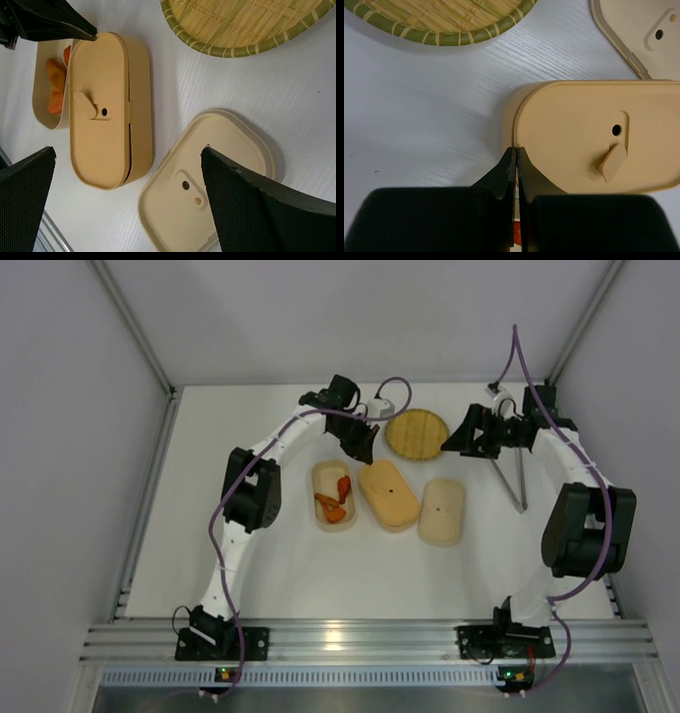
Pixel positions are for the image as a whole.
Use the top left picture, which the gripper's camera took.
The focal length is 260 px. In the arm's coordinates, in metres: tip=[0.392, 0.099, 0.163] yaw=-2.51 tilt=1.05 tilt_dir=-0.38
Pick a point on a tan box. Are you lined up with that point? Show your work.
Tan box: pixel (110, 108)
Where the gripper would land if lowered vertically: (224, 134)
Error right in the picture ≈ -0.124 m
Error up in the picture ≈ 0.023 m
Picture right, in the arm's axes = (cos(yaw), sin(yaw)) = (cos(-2.51), sin(-2.51)) = (-0.807, -0.590)
Picture up, in the arm's axes = (-sin(yaw), cos(yaw)) = (0.590, -0.807)
Move = error right · picture right + error up · picture up = -0.124 · (-0.807, -0.590) + 0.023 · (0.590, -0.807) = (0.114, 0.055) m
Target = tip + move = (0.392, 0.099) + (0.114, 0.055) = (0.506, 0.154) m
Length of the move = √(0.114² + 0.055²) = 0.127 m
Lined up (within 0.02 m)? 0.127 ≥ 0.02, so no
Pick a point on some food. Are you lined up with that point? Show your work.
Food: pixel (55, 81)
Where the gripper would land if lowered vertically: (224, 134)
Error right in the picture ≈ -0.276 m
Error up in the picture ≈ 0.065 m
Picture right, in the arm's axes = (cos(yaw), sin(yaw)) = (cos(-2.51), sin(-2.51)) = (-0.807, -0.590)
Picture up, in the arm's axes = (-sin(yaw), cos(yaw)) = (0.590, -0.807)
Move = error right · picture right + error up · picture up = -0.276 · (-0.807, -0.590) + 0.065 · (0.590, -0.807) = (0.261, 0.110) m
Target = tip + move = (0.392, 0.099) + (0.261, 0.110) = (0.653, 0.209) m
Length of the move = √(0.261² + 0.110²) = 0.283 m
Lined up (within 0.02 m)? 0.283 ≥ 0.02, so no
